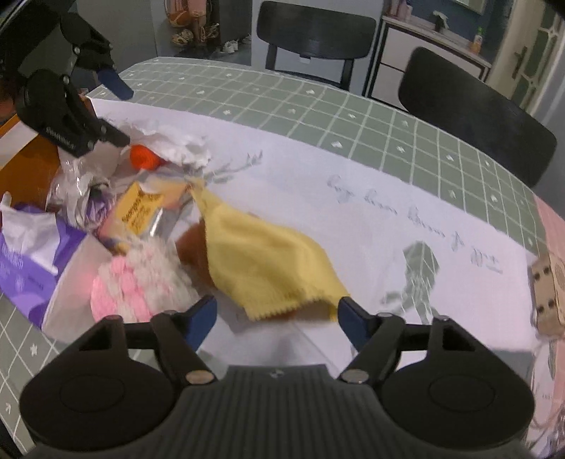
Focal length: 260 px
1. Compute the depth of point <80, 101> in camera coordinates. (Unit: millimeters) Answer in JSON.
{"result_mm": 148}
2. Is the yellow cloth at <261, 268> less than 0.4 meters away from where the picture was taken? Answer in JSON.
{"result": true}
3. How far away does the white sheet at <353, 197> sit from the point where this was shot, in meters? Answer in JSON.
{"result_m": 0.307}
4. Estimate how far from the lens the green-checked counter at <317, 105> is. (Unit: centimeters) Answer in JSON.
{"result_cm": 42.2}
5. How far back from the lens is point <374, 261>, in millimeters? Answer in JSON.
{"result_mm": 261}
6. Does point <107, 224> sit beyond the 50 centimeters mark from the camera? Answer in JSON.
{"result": false}
